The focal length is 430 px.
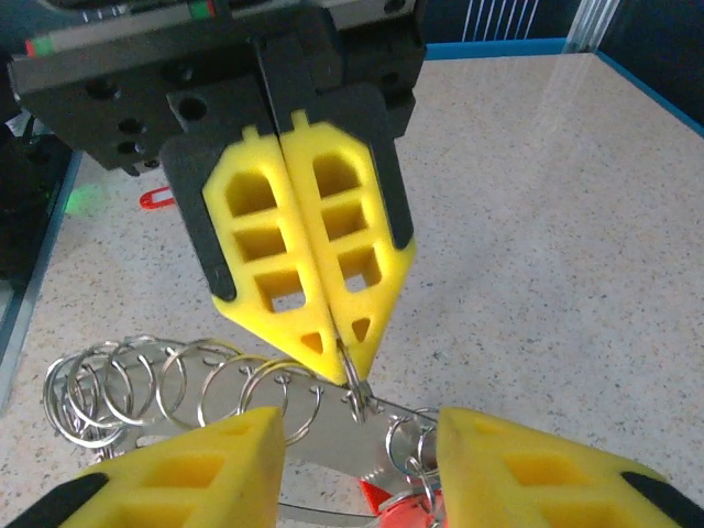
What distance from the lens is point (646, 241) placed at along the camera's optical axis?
0.391 meters

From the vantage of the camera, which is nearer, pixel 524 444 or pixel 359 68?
pixel 524 444

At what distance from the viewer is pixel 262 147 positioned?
0.097 meters

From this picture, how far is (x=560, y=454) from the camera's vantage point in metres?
0.069

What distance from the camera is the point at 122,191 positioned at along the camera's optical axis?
0.402 metres

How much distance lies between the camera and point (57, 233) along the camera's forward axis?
36.4 centimetres

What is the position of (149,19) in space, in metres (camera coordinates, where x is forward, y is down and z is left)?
(0.097, -0.057, 0.046)

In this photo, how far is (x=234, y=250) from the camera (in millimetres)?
99

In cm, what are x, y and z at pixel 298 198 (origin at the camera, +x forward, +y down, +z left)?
(10.0, -1.6, 1.3)

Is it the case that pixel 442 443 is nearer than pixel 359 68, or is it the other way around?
pixel 442 443

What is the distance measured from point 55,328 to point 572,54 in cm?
75.5

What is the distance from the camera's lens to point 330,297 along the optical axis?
0.104 m

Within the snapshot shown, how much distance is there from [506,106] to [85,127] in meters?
0.539

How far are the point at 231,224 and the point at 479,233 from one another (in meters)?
0.323

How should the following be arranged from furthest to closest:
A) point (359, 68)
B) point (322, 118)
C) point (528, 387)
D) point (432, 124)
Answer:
point (432, 124)
point (528, 387)
point (359, 68)
point (322, 118)

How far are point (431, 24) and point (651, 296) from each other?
525 millimetres

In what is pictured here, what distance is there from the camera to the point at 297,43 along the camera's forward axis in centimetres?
9.7
